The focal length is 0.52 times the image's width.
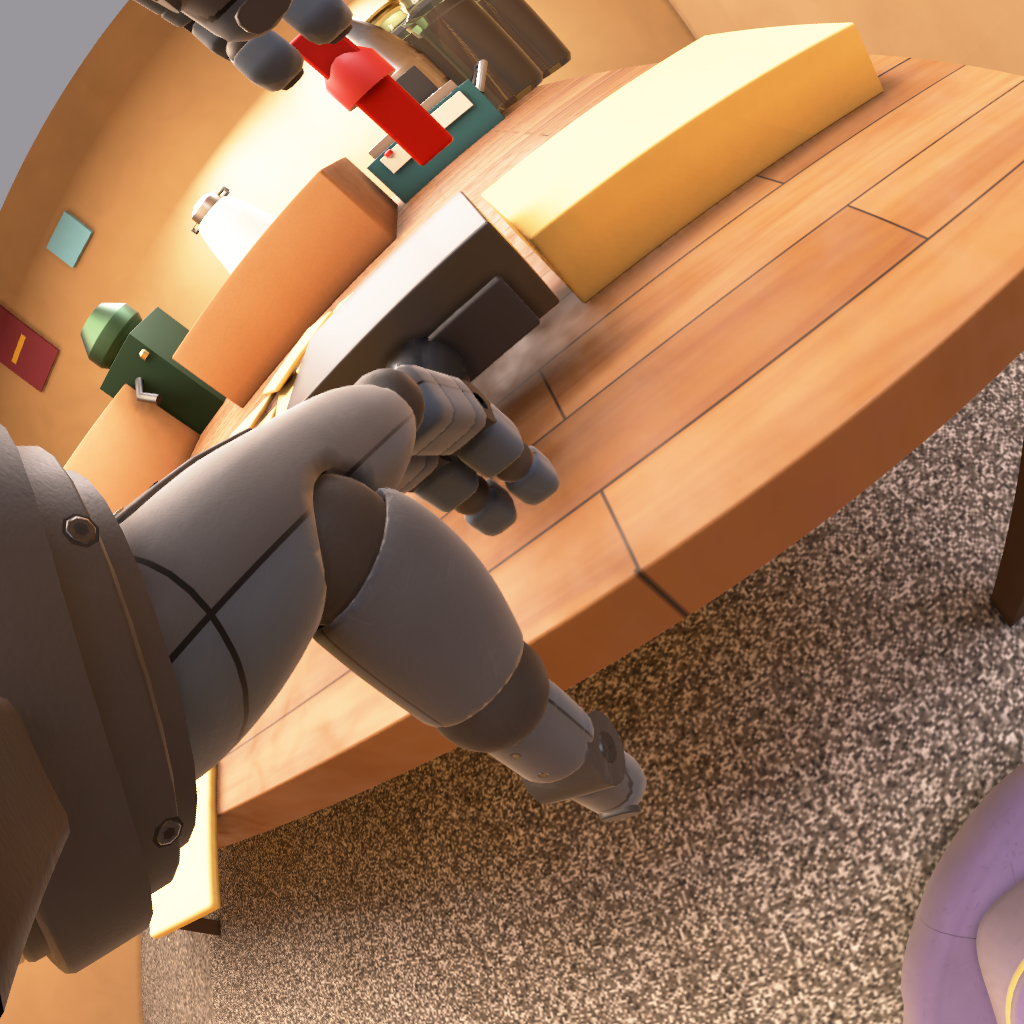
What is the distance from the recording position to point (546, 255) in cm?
30.2

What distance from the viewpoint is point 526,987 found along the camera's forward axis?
2.391 ft

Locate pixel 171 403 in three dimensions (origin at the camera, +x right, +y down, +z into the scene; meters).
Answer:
(-1.169, -0.372, 1.542)

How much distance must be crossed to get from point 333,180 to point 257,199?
1707 mm

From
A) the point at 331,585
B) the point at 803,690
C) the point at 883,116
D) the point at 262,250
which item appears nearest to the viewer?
the point at 331,585

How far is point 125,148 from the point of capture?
166.0cm

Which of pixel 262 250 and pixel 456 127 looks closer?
pixel 262 250

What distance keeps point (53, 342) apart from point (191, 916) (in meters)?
3.334

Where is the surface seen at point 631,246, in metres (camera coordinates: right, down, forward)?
(0.077, -0.170, 0.306)

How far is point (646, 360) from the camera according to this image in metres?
0.260

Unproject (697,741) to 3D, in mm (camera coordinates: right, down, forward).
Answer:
(324, 401, 832)

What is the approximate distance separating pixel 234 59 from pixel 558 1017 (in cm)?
120.0

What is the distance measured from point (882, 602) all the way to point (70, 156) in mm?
3519

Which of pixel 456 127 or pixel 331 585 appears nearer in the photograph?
pixel 331 585

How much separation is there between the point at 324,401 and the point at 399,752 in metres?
0.236

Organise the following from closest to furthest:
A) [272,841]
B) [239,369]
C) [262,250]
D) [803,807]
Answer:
[803,807] < [262,250] < [239,369] < [272,841]

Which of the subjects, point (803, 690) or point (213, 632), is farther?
point (803, 690)

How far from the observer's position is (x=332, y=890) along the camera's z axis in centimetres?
116.3

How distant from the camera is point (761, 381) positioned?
203 millimetres

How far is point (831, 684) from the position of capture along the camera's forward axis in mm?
726

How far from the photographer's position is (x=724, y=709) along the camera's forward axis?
83.1cm

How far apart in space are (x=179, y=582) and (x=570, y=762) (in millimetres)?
77

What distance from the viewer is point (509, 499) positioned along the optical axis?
0.187 metres
